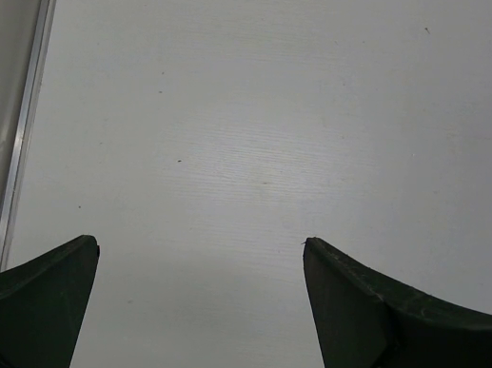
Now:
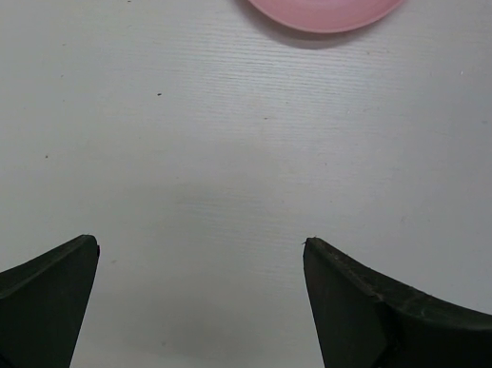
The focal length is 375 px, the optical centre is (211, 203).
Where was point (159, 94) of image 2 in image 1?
[179, 161]
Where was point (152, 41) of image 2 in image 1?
[177, 121]
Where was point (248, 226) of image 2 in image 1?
[250, 272]
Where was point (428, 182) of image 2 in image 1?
[397, 238]
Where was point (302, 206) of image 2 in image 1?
[295, 256]
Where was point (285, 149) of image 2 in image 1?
[280, 208]
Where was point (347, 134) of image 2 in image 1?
[330, 198]
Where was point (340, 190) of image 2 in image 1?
hidden
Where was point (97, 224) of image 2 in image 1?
[117, 267]
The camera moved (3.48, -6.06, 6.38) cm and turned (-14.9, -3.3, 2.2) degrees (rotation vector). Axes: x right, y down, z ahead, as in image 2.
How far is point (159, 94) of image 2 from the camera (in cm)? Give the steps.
Match in image 1: (179, 161)
Lens distortion: small
Corrected for the turn = (179, 161) rotated by (14.9, 3.3, -2.2) degrees = (196, 58)
Disparity in x = 196 - 159 = 37 px
Pixels from centre = 196 - 211 = -15 px
Depth = (focal length * move right - pixels from centre * move ahead) / disparity = (375 * 3.48 - (-15) * 6.38) / 37 = (1305 - (-95.7)) / 37 = 1400.7 / 37 = 37.9 cm
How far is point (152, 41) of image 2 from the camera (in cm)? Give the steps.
Match in image 1: (177, 121)
Lens distortion: small
Corrected for the turn = (177, 121) rotated by (14.9, 3.3, -2.2) degrees = (191, 12)
Disparity in x = 191 - 152 = 39 px
Pixels from centre = 191 - 211 = -20 px
Depth = (focal length * move right - pixels from centre * move ahead) / disparity = (375 * 3.48 - (-20) * 6.38) / 39 = (1305 - (-127.6)) / 39 = 1432.6 / 39 = 36.7 cm
